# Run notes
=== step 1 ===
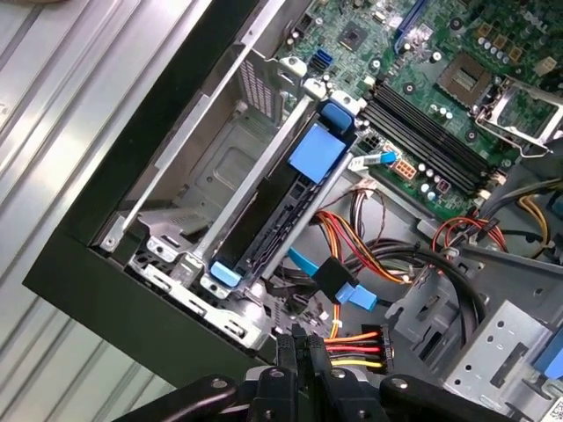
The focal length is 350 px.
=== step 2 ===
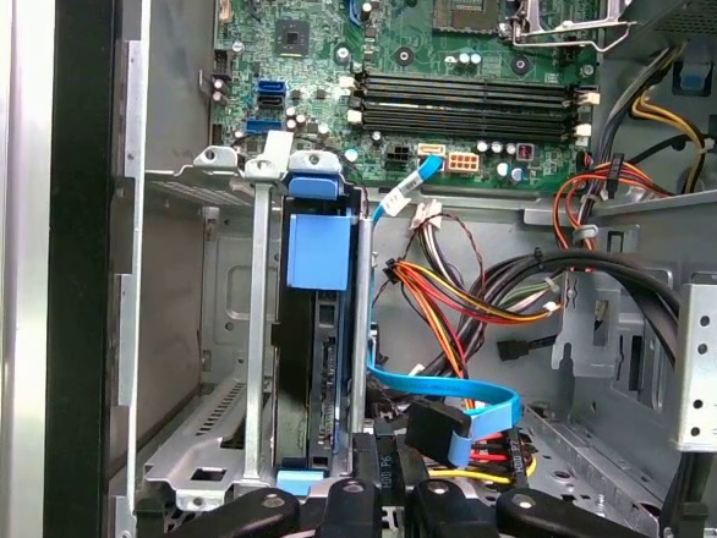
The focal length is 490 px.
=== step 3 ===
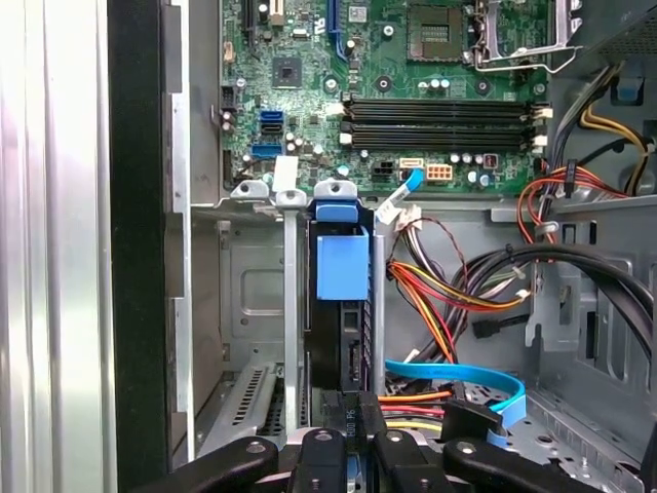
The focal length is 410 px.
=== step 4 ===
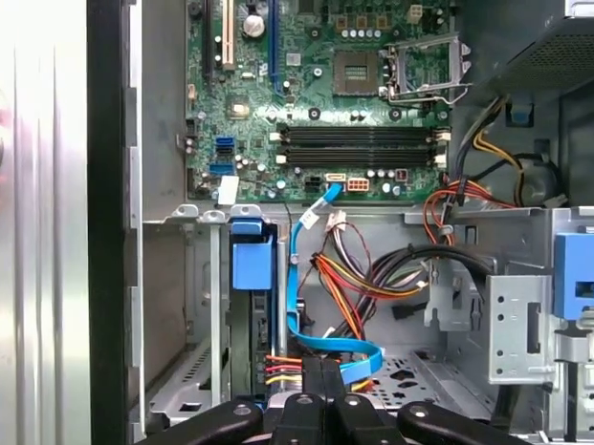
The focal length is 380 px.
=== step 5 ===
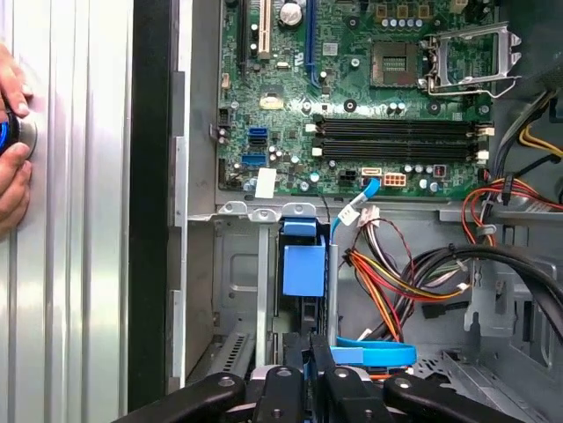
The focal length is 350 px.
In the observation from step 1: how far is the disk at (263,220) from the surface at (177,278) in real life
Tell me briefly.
Around 5.8 cm, point to point.
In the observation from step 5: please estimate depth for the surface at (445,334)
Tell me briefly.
Roughly 32.9 cm.
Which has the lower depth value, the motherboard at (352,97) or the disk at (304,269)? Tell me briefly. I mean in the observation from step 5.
Going with the disk.
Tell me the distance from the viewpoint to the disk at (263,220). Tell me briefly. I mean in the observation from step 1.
Approximately 19.4 cm.
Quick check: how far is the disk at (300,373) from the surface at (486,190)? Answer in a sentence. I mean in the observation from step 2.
They're about 19.7 cm apart.
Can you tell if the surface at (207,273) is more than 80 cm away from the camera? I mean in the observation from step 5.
no
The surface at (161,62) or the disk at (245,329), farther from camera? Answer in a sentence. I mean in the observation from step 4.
The surface at (161,62) is farther.
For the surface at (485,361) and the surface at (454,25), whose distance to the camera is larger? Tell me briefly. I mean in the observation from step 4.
The surface at (454,25).
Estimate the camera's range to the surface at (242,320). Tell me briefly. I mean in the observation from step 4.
21.7 cm, roughly.
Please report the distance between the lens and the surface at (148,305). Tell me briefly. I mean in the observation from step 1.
About 17.5 cm from the camera.
